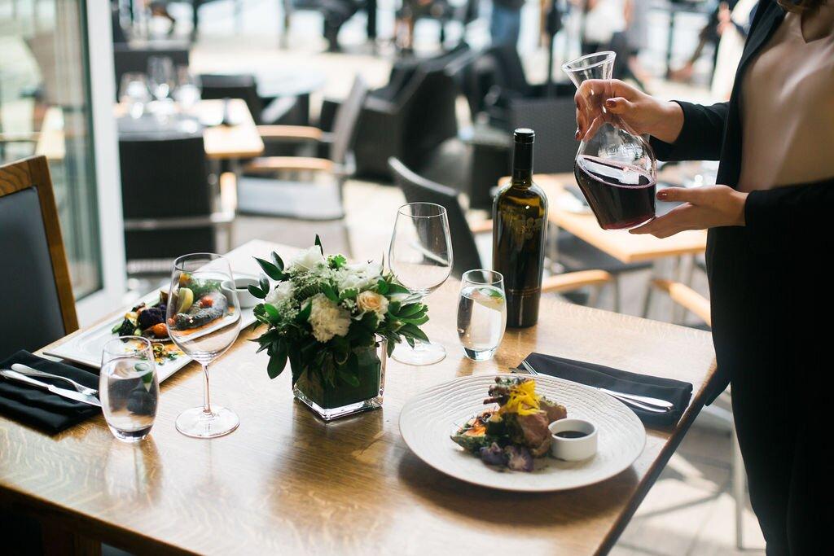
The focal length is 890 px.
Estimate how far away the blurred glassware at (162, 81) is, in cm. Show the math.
Endpoints: (160, 56), (160, 100)
Physical size ≈ 19.6 cm
Apparent size = 100 − 56 = 44 px
Distance = focal length × physical size / apparent size = 890 × 19.6 / 44 = 396.5 cm
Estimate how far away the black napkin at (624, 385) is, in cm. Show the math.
Endpoints: (518, 368), (689, 403)
Physical size ≈ 27.4 cm
Apparent size = √((689 − 518)² + (403 − 368)²) = 175 px
Distance = focal length × physical size / apparent size = 890 × 27.4 / 175 = 139.3 cm
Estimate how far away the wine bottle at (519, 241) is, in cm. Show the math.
Endpoints: (527, 128), (513, 329)
Physical size ≈ 35.6 cm
Apparent size = √((527 − 513)² + (329 − 128)²) = 201 px
Distance = focal length × physical size / apparent size = 890 × 35.6 / 201 = 157.6 cm
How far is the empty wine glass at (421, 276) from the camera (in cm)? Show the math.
Endpoints: (420, 202), (420, 366)
Physical size ≈ 26.5 cm
Apparent size = 366 − 202 = 164 px
Distance = focal length × physical size / apparent size = 890 × 26.5 / 164 = 143.8 cm
